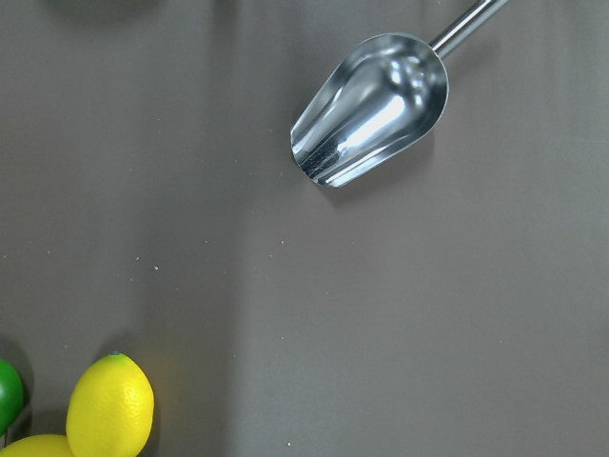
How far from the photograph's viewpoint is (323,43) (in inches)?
16.38

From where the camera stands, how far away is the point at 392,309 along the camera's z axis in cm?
39.9

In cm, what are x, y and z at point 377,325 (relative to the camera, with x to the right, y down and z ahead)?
(6.5, 8.9, 39.8)

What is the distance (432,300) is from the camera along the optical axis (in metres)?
0.400

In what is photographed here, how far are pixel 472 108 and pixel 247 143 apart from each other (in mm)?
212

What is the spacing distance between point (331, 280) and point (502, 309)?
0.158 meters

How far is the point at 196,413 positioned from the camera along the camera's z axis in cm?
39.3

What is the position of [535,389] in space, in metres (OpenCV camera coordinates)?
(0.207, 0.147, 0.396)

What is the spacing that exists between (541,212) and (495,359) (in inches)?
5.55

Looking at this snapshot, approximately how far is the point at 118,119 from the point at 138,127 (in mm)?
20

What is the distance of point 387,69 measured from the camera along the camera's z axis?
15.20 inches

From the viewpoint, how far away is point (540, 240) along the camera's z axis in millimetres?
404

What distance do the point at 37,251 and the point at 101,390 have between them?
14.8cm

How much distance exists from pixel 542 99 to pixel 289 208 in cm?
25.8

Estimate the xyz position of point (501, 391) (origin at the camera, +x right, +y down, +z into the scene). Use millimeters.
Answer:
(177, 148, 395)

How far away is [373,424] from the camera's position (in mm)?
393

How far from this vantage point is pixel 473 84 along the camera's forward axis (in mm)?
413

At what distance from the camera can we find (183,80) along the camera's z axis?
41.3 cm
